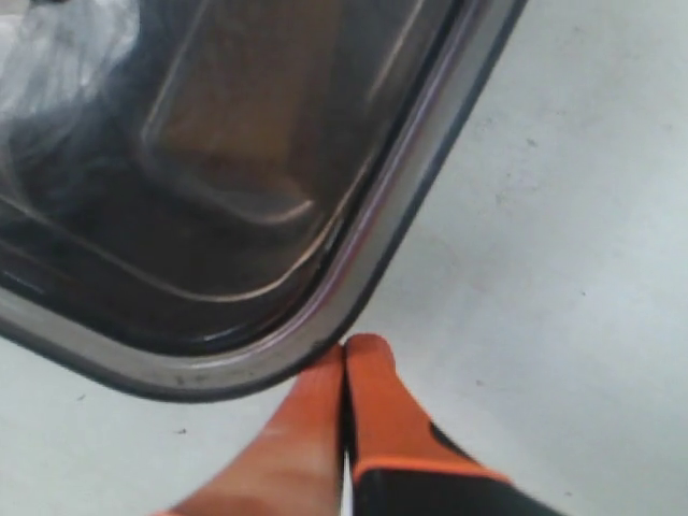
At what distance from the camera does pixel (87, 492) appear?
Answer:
I'd say 0.202 m.
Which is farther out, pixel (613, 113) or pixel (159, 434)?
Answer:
Farther: pixel (159, 434)
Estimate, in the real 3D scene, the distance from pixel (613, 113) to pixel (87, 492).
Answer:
Looks like 0.225 m.
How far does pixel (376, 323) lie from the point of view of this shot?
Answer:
0.176 m, roughly.
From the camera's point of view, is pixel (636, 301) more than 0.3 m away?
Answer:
no
